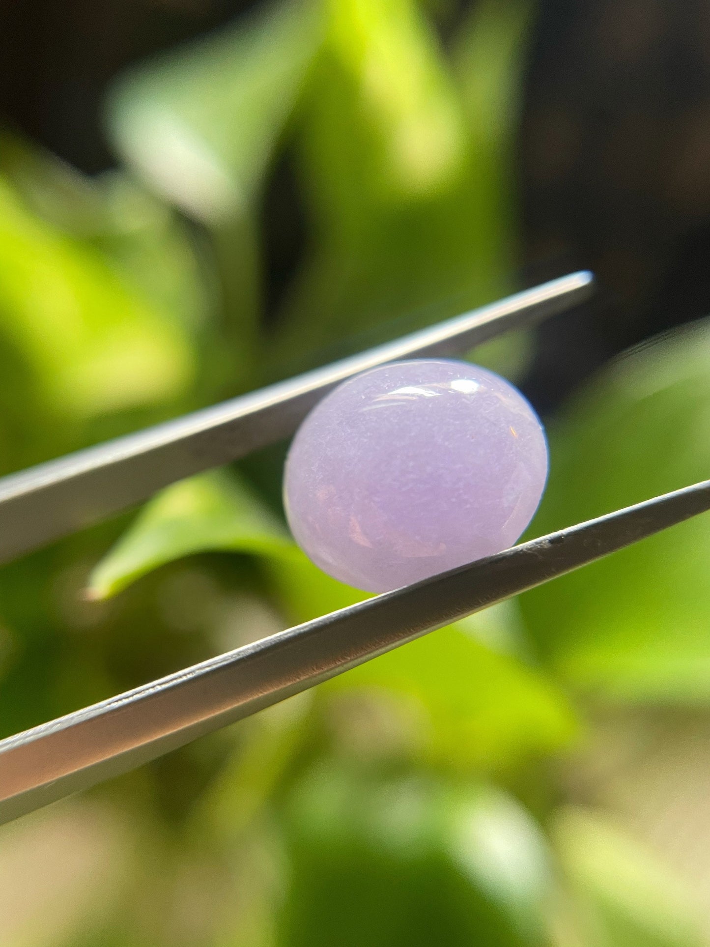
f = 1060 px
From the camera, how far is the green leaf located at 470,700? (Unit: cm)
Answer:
About 13.9cm.
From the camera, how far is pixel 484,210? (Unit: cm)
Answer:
About 17.1cm.
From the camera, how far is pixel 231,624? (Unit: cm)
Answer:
About 17.0cm.
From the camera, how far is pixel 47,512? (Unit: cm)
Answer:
About 12.5cm.
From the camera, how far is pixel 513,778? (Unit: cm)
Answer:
About 16.7cm.
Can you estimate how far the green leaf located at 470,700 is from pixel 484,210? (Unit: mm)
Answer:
About 79mm.
